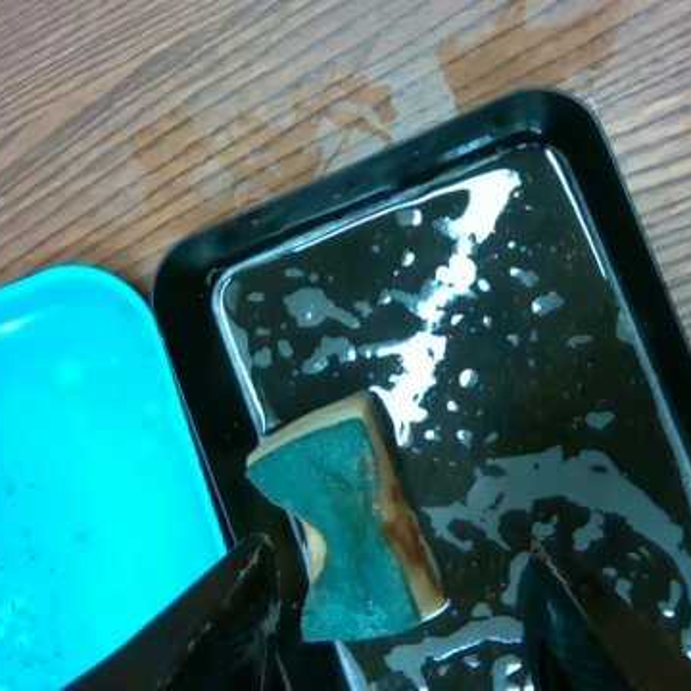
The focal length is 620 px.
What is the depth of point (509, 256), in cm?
26.3
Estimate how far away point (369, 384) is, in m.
0.275
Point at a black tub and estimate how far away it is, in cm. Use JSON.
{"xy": [672, 442], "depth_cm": 25.2}
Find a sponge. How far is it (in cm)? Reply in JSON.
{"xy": [346, 519], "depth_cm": 24.9}
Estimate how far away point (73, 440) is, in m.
0.300
